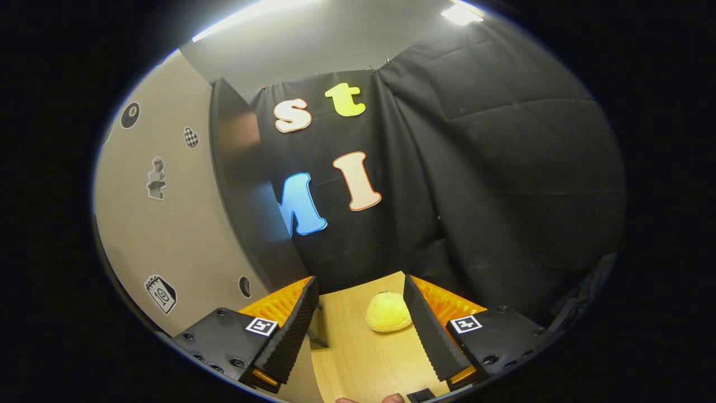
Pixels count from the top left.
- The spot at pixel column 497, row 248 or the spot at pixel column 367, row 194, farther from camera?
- The spot at pixel column 367, row 194
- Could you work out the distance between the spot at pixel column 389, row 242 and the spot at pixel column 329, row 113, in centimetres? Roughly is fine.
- 81 centimetres
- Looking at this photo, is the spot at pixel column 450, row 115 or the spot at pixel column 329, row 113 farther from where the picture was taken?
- The spot at pixel column 329, row 113
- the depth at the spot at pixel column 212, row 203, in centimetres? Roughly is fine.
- 23 centimetres
